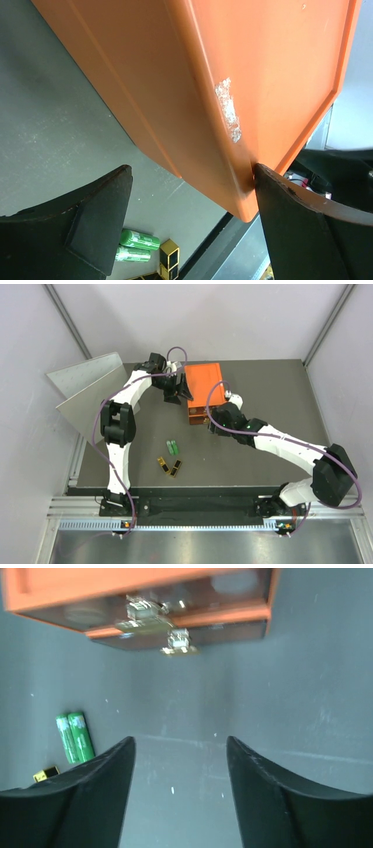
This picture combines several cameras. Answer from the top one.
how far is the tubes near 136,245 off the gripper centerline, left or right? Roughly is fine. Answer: left by 0.07 metres
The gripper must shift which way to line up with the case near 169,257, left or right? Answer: left
